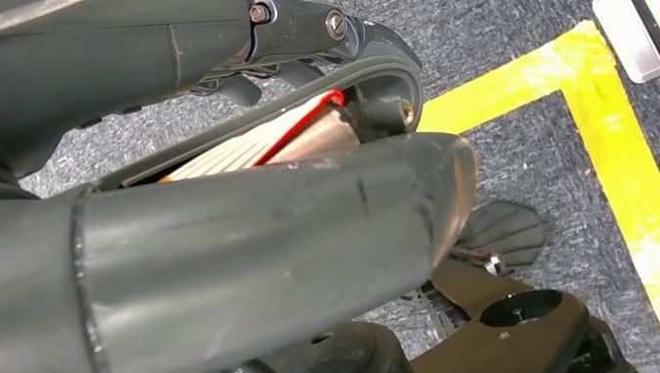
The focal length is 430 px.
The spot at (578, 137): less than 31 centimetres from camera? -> no
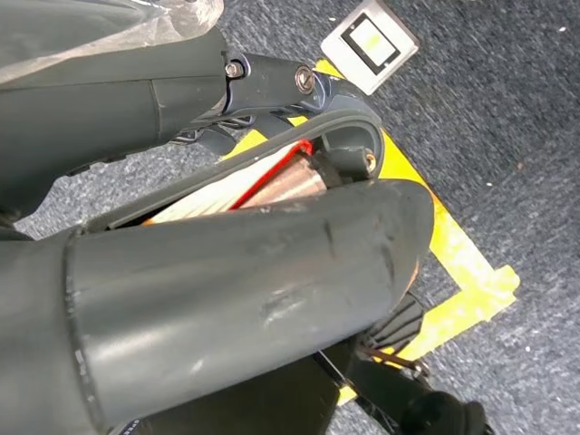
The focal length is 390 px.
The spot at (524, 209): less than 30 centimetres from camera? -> no
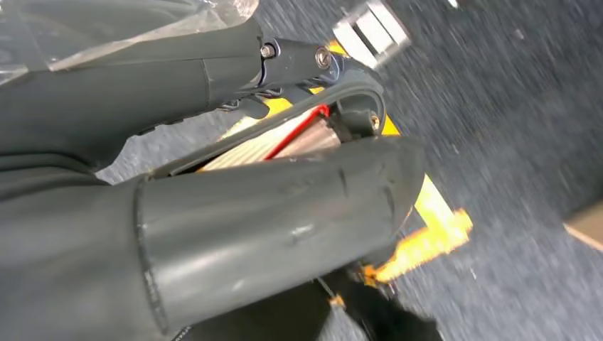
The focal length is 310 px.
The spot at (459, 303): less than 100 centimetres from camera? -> yes
